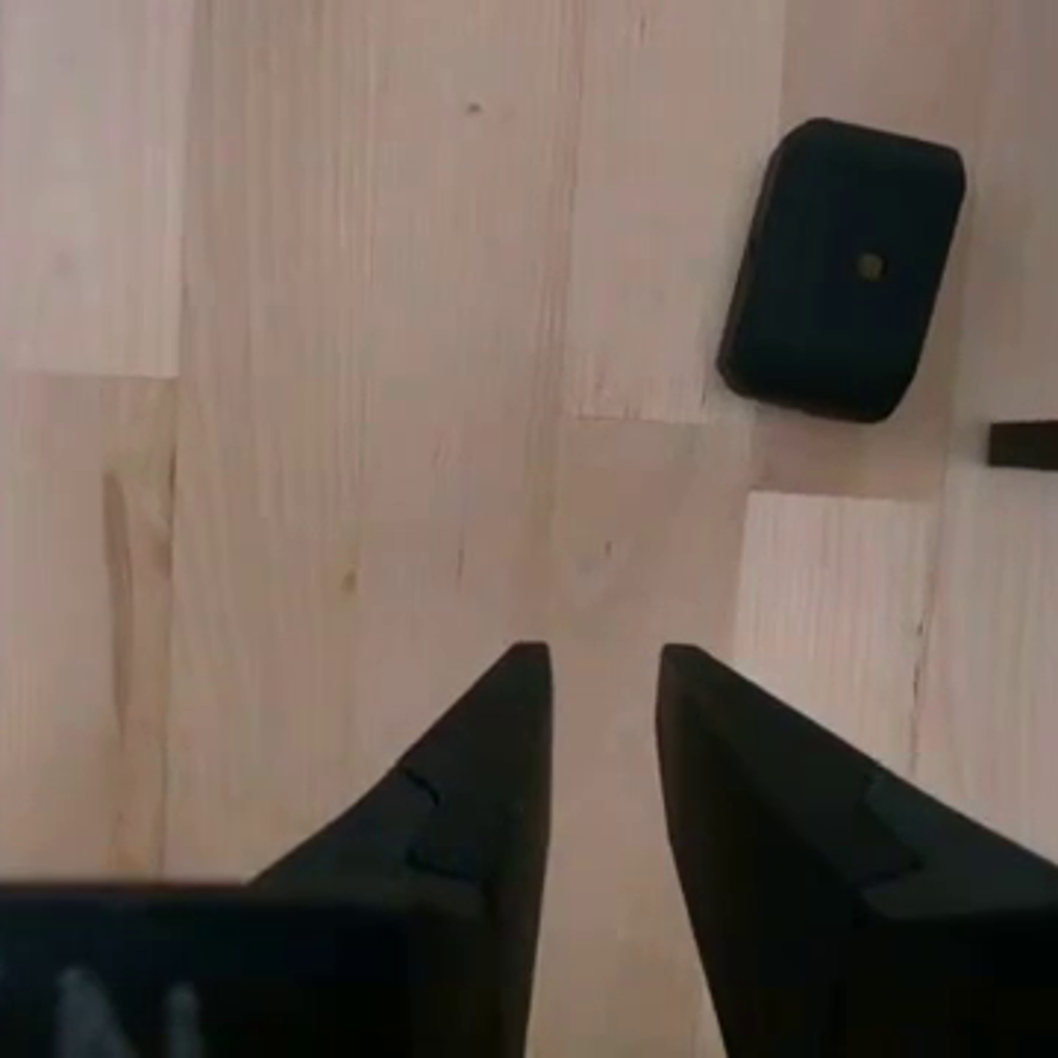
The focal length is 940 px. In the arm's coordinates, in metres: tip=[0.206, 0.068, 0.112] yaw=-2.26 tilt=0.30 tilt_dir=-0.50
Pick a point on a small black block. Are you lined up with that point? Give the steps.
Small black block: at (865, 189)
Spot straight below the gripper: (592, 570)
Gap right in the picture ≈ 0.059 m
Gap up in the picture ≈ 0.087 m
Picture right, in the arm's axes = (cos(yaw), sin(yaw)) = (cos(-2.26), sin(-2.26)) = (-0.636, -0.772)
Picture up, in the arm's axes = (-sin(yaw), cos(yaw)) = (0.772, -0.636)
Move = gap right × picture right + gap up × picture up = 0.059 × (-0.636, -0.772) + 0.087 × (0.772, -0.636) = (0.030, -0.101) m
New position = tip + move = (0.206, 0.068) + (0.030, -0.101) = (0.236, -0.033) m
Length of the move = √(0.030² + (-0.101)²) = 0.105 m
Lined up (within 0.02 m)? 0.105 ≥ 0.02, so no
